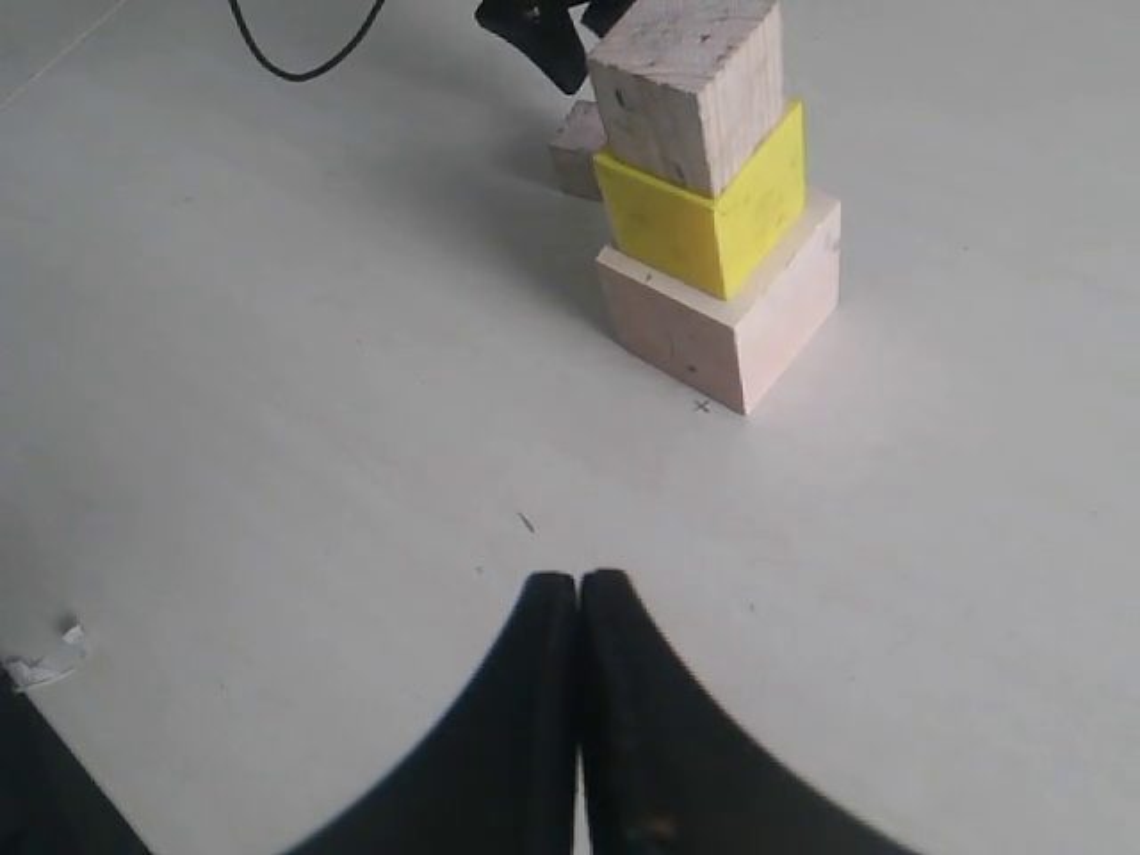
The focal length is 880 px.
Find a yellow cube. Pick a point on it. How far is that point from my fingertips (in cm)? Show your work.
Where the fingertips would meet: pixel (579, 637), depth: about 12.0 cm
Yellow cube: pixel (706, 241), depth: about 35.4 cm
Forward = object depth - fingertip depth = 35.4 - 12.0 = 23.4 cm
Right of the fingertips: about 5.4 cm
Down from the fingertips: about -9.4 cm
Straight-line distance = sqrt(forward^2 + right^2 + down^2) = sqrt(23.4^2 + 5.4^2 + (-9.4)^2) = 25.8 cm
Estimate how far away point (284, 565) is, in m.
0.461
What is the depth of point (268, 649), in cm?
43.9
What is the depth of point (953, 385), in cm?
42.8
